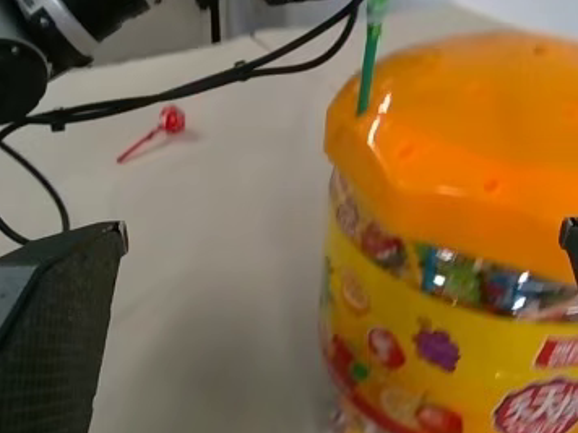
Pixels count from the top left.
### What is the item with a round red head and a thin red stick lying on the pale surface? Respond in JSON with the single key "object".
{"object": "lollipop"}

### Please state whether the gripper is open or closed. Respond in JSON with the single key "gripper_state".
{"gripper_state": "open"}

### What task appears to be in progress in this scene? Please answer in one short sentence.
Lollipops appear to be being inserted into the holes in the lid of a container.

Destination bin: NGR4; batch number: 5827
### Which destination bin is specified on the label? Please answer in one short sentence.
The specified destination bin is NGR4.

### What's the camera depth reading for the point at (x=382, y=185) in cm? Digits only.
20.8

